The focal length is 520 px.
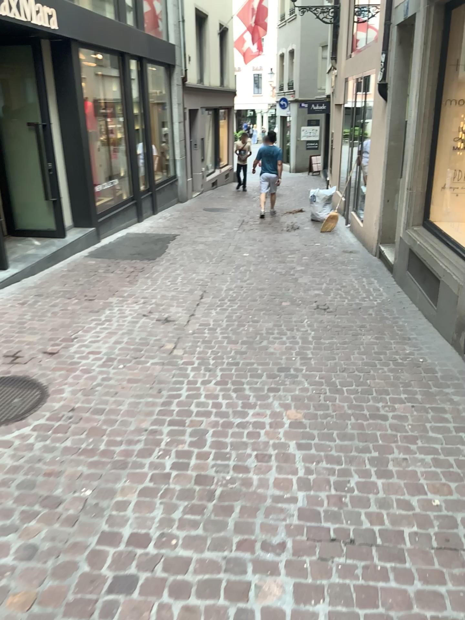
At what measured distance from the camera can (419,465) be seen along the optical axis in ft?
8.28

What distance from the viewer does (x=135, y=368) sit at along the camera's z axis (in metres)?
3.73

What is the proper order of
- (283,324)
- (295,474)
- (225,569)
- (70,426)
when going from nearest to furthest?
(225,569) → (295,474) → (70,426) → (283,324)

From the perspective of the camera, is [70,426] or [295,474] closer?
[295,474]

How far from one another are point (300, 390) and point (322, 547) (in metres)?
1.36

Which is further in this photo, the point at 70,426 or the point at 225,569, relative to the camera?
the point at 70,426

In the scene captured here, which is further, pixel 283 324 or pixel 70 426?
pixel 283 324

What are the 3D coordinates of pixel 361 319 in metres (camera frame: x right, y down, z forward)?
(1.13, 0.14, 4.53)

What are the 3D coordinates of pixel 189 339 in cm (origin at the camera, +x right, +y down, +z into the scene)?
(-35, 30, 427)

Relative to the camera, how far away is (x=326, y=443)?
2730mm

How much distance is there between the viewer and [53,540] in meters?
2.12

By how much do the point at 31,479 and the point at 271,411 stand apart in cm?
135

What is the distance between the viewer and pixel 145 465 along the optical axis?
259cm

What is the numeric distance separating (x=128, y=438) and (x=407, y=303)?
10.2 feet

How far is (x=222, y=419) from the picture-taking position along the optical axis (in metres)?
3.02

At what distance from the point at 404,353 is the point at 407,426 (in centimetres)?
103

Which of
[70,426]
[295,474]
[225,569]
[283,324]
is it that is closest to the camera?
[225,569]

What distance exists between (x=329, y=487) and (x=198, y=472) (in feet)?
2.05

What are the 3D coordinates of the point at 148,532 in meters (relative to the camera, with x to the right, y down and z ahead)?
(-0.35, 0.95, 2.14)

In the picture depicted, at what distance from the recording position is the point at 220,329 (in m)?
4.46

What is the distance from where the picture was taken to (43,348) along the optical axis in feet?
13.2

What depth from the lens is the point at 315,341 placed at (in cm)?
411

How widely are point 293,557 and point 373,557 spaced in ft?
1.00
